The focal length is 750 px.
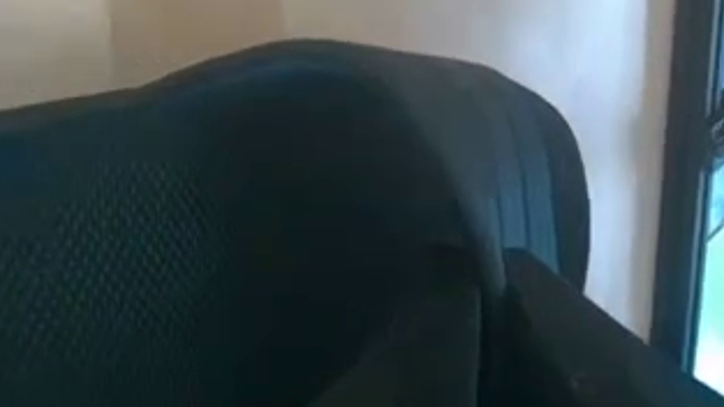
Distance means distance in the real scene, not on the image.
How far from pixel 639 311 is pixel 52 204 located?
13.83 inches

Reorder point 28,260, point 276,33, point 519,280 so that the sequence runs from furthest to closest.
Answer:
point 276,33
point 28,260
point 519,280

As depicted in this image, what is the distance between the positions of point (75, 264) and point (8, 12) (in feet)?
0.216

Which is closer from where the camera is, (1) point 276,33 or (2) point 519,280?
(2) point 519,280

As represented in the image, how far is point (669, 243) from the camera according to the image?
0.405 m

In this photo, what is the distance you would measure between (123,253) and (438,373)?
0.071m

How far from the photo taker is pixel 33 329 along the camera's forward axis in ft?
0.389

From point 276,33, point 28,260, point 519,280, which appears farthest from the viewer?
point 276,33

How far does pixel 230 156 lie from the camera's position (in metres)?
0.129

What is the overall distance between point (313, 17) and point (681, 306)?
30.2cm

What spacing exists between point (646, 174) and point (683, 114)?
0.039 meters

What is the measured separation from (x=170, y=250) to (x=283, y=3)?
0.098 m

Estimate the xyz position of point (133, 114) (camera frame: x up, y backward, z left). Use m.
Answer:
(0.015, -0.129, 0.038)

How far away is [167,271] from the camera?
5.02 inches

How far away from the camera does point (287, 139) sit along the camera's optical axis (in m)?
0.127

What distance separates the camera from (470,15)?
25.7cm

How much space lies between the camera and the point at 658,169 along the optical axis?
386mm

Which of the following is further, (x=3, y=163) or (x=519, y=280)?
(x=3, y=163)

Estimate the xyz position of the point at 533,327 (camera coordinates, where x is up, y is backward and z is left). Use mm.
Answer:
(-13, -81, -19)

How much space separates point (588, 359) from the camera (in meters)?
0.072

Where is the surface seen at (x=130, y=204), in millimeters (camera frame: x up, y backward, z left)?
(0, -125, 37)

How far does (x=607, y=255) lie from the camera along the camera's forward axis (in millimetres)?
362
